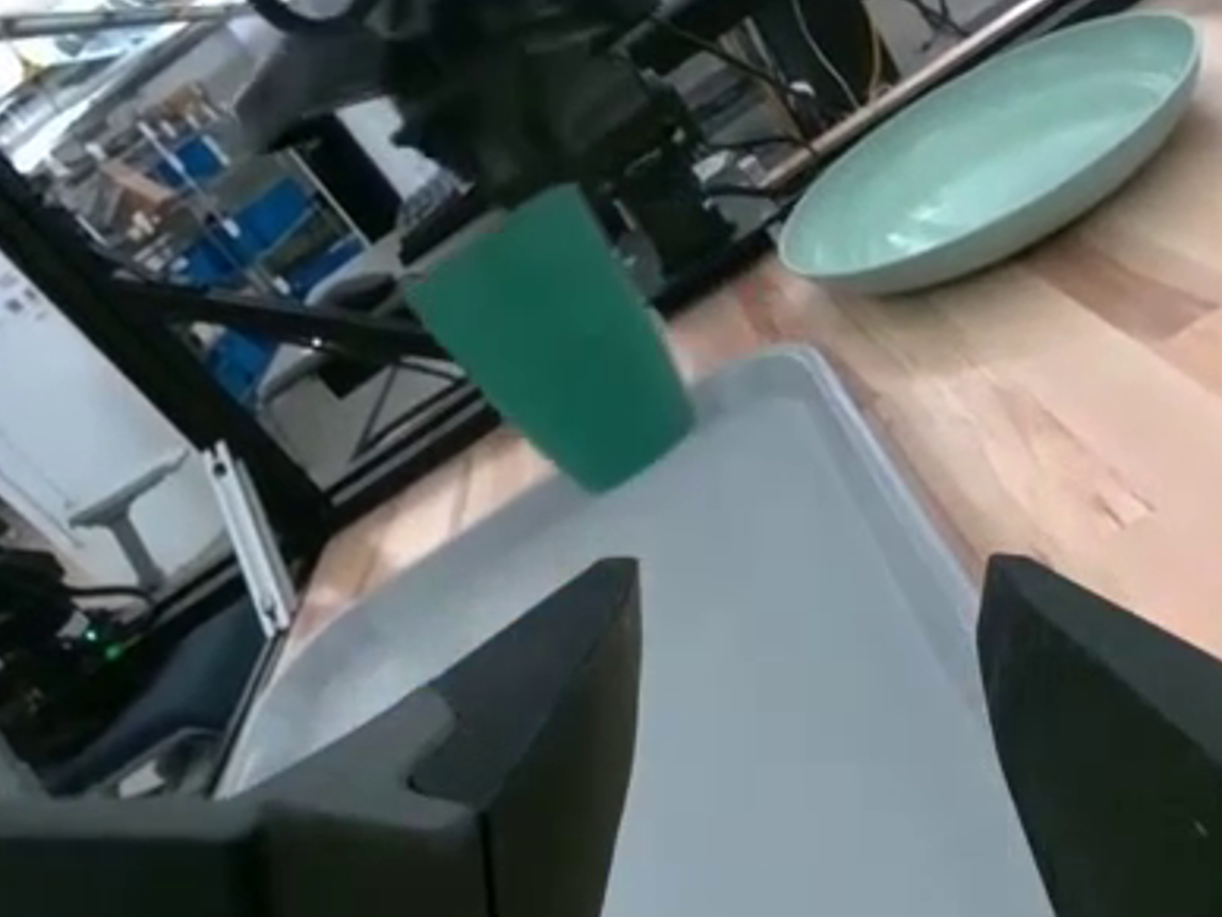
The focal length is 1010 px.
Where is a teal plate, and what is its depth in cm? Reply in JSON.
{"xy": [1031, 137], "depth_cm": 62.3}
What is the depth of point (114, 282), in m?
0.70
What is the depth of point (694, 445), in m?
0.56
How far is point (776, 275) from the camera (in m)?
0.70
